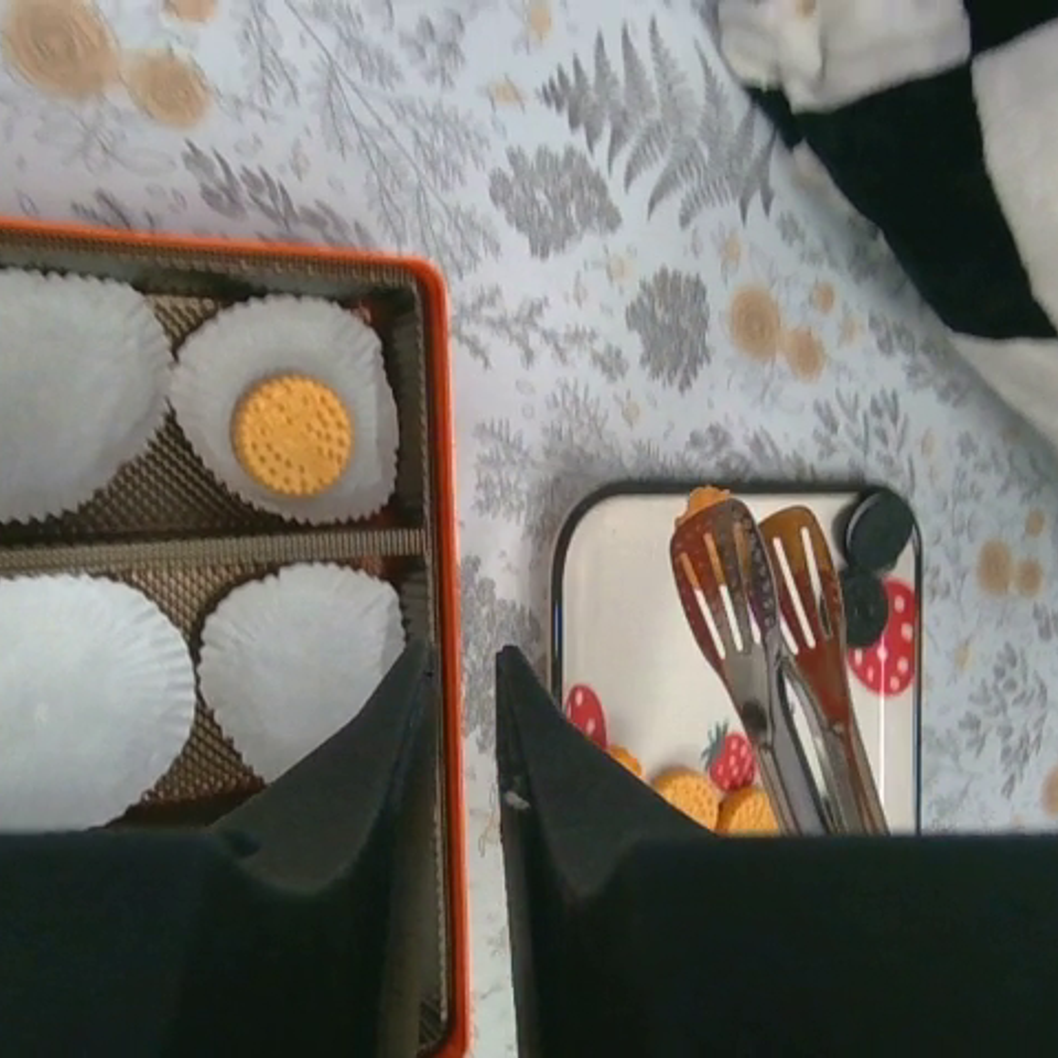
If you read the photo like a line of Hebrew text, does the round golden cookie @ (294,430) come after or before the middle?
after

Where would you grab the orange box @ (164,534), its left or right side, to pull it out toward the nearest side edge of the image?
left

